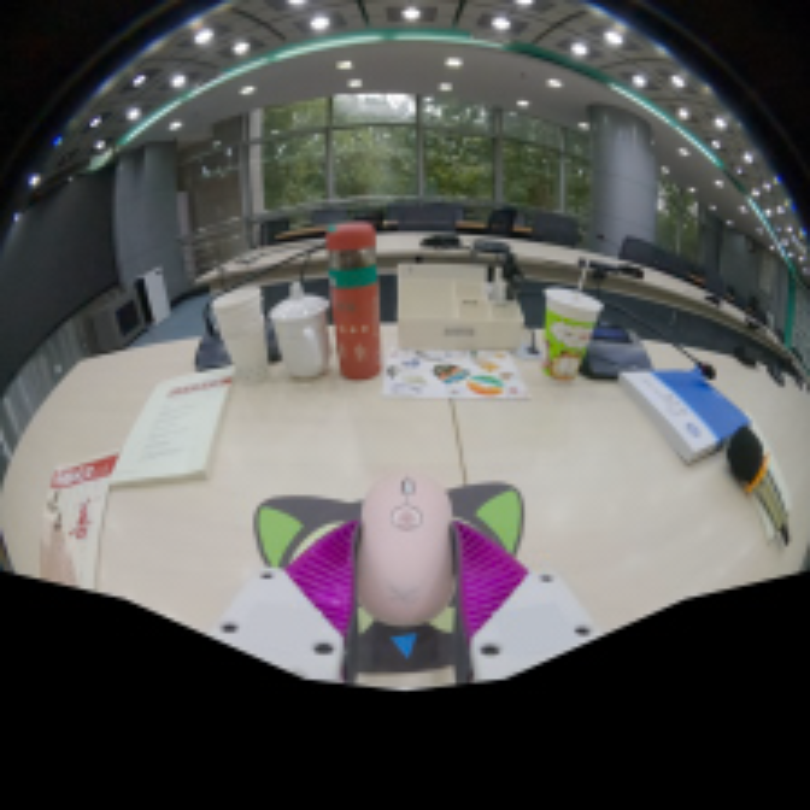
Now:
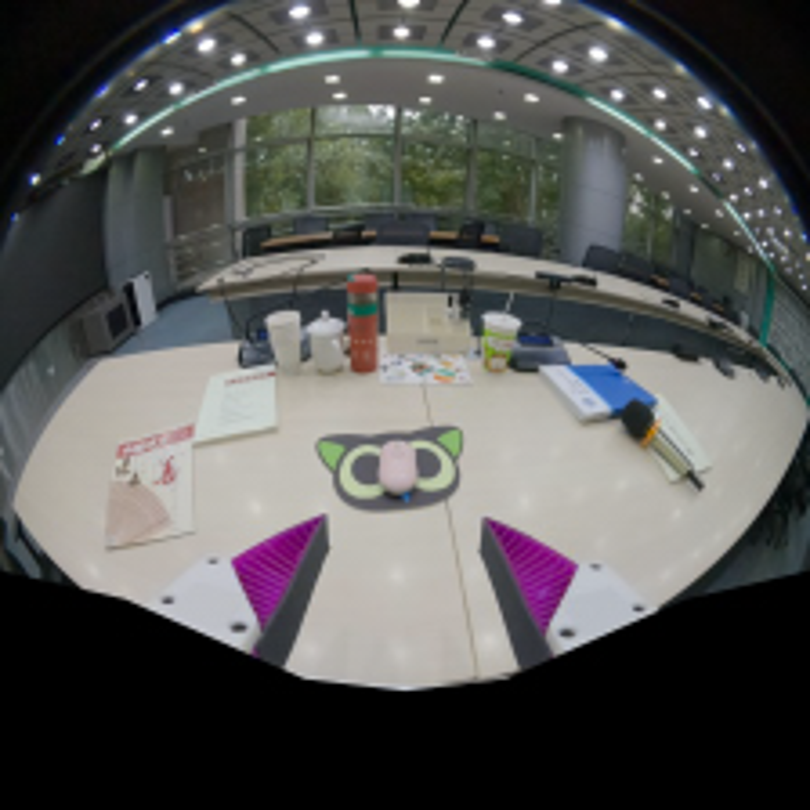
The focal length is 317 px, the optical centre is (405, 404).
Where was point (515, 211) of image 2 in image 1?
[543, 205]
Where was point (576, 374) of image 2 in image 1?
[666, 385]
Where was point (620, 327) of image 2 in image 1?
[661, 325]
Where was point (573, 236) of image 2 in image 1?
[606, 228]
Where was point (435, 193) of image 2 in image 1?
[461, 190]
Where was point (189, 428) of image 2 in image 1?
[113, 460]
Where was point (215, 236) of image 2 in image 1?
[234, 229]
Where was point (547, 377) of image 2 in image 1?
[634, 389]
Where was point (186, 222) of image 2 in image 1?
[204, 217]
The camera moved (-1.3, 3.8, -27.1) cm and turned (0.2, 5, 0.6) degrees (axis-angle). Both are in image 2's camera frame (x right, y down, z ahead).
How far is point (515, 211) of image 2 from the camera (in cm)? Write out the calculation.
Match in image 1: (543, 205)
Lens distortion: too large to triangulate
Estimated depth ~ 445.8 cm
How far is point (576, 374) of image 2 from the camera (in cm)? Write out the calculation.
Match in image 1: (666, 385)
Lens distortion: too large to triangulate
Estimated depth ~ 71.9 cm
